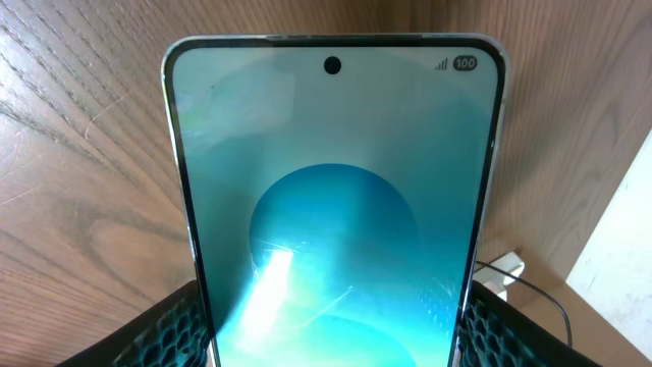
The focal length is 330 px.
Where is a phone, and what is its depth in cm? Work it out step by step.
Pixel: (333, 128)
Endpoints: (183, 200), (484, 200)
Span in pixels = 484 − 183 = 301 px
Actual span ≈ 7.1 cm
Depth = focal length × actual span ÷ span in pixels = 330 × 7.1 ÷ 301 = 7.8 cm
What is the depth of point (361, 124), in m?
0.072
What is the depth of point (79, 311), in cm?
26.3
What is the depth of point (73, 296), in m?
0.250
